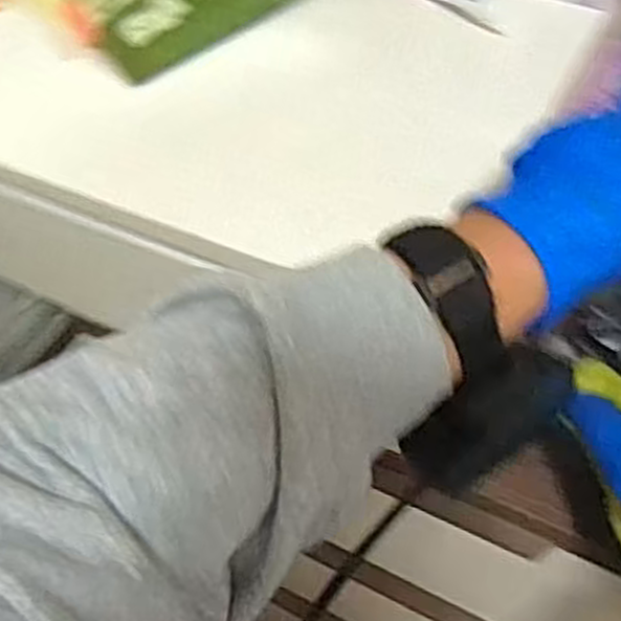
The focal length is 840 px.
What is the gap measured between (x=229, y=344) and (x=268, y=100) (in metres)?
0.302

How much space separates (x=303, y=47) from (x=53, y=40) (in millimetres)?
177

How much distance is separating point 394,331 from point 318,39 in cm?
33.0

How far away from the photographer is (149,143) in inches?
21.07

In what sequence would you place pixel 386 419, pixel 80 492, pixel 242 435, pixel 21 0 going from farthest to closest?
pixel 21 0, pixel 386 419, pixel 242 435, pixel 80 492

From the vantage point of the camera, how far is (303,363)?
0.270 metres

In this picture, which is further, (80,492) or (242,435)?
(242,435)

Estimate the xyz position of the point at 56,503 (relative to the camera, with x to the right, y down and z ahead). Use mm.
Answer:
(-69, 51, 239)

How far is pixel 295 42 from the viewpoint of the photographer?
56.1 centimetres

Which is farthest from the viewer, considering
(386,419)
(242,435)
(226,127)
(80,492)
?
(226,127)

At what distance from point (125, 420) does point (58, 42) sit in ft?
1.342

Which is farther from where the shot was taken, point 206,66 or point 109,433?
point 206,66

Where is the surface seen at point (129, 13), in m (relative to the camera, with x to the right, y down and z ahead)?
(-0.128, -0.210, 0.580)

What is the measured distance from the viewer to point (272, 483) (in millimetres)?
278

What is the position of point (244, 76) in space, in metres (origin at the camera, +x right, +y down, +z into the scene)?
(-0.044, -0.156, 0.551)

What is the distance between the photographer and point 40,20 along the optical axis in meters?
0.601

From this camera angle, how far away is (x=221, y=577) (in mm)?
288

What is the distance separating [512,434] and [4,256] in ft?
1.405

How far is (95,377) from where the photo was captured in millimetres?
264

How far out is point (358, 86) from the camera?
54.0 centimetres

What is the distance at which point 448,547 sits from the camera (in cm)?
64.7

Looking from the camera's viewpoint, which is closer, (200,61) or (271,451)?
(271,451)

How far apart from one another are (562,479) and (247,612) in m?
0.252
